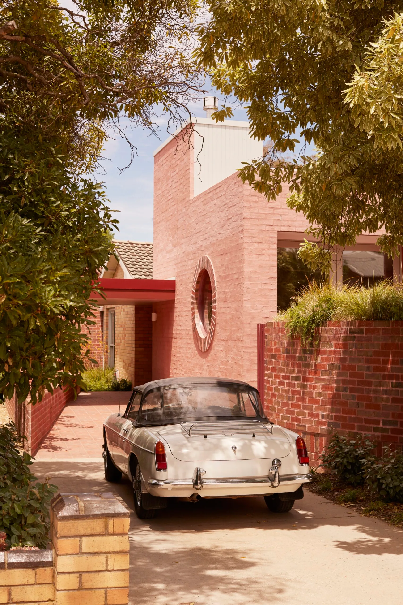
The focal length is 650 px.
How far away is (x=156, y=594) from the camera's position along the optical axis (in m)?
4.85

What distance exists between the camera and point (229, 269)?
1348 centimetres

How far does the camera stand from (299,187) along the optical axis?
7.81 metres

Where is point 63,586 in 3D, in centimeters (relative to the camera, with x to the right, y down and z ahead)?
(-68, 139, 321)

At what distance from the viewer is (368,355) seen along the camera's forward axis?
870cm

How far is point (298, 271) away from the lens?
45.0ft

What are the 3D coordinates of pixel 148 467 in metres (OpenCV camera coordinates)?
(-0.55, 1.70, 6.78)

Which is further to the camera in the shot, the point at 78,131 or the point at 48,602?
the point at 78,131

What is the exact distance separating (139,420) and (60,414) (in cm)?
938

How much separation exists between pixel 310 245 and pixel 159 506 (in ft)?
14.6

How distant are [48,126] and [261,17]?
2.51 metres

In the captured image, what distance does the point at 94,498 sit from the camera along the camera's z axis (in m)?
3.54

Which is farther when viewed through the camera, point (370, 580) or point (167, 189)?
point (167, 189)

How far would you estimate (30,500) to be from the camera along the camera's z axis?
15.1 feet

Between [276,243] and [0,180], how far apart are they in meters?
7.73

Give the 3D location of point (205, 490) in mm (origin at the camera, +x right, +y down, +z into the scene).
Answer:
(40, 1886, 6586)

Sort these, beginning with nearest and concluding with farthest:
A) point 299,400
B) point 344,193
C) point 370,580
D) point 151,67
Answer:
1. point 370,580
2. point 344,193
3. point 151,67
4. point 299,400

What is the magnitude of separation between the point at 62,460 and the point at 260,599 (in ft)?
21.2

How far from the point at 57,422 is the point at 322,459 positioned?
7.84 metres

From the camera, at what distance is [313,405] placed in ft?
31.6

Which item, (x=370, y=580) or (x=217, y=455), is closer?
(x=370, y=580)

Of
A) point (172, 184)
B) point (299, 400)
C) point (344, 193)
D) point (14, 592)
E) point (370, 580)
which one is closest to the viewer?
point (14, 592)

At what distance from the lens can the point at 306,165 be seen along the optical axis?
734cm
